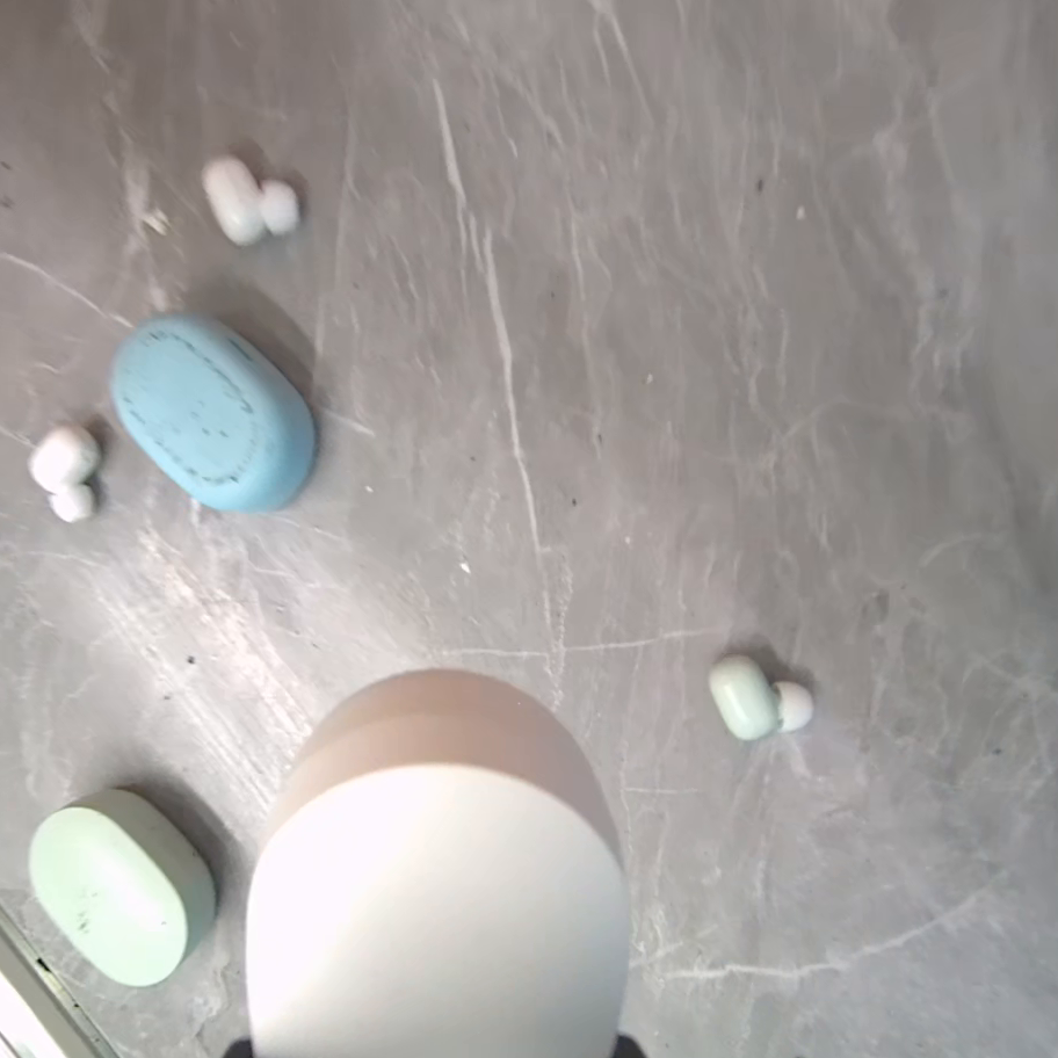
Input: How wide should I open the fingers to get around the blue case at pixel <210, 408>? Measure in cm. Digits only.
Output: 4.0
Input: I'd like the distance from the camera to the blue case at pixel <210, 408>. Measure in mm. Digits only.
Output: 211
